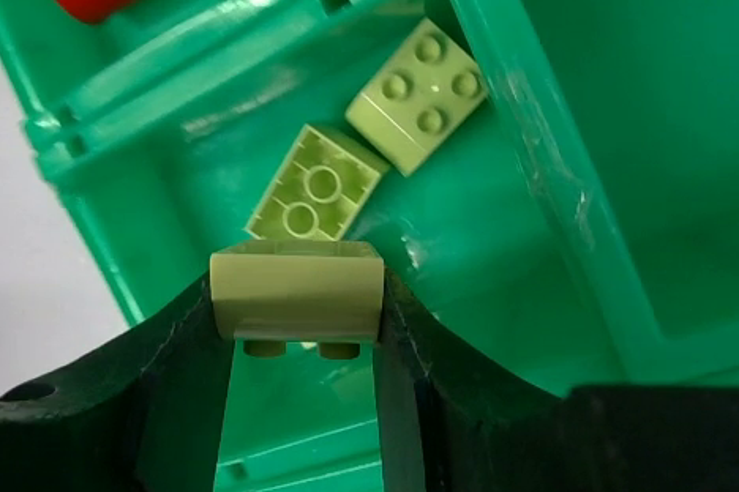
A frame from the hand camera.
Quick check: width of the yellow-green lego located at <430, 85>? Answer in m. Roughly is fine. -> ~0.04 m.
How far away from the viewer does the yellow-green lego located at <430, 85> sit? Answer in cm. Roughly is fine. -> ~20 cm.
